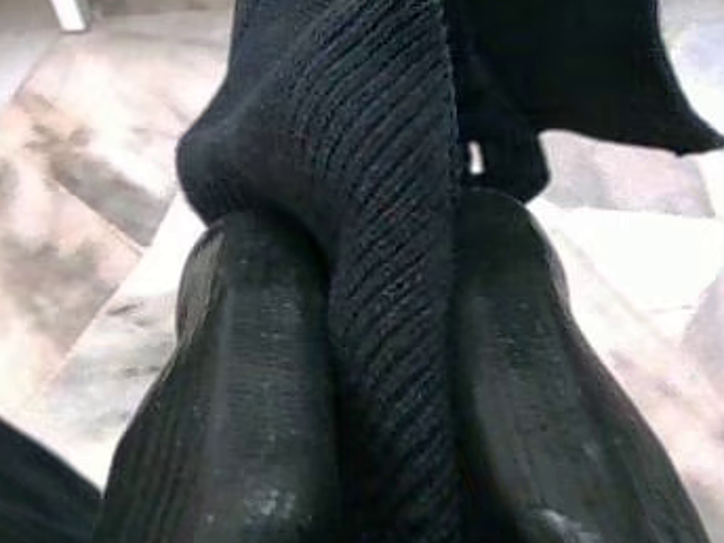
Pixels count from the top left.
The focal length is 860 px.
range offset point column 148, row 196 behind point column 335, row 363 (centimetres)	97.1
point column 381, row 478 z-depth (centimetres)	6.3
depth at point column 264, row 398 (centimetres)	6.0
